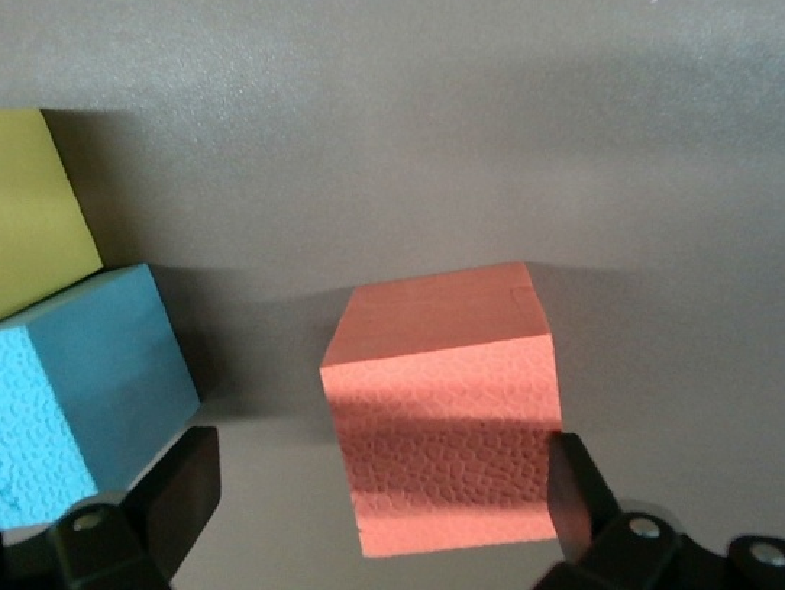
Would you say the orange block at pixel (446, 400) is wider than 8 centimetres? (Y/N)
N.

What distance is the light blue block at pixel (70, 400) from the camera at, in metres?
0.156

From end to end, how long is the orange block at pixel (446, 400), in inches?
3.2

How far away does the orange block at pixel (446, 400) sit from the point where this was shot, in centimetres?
14.2

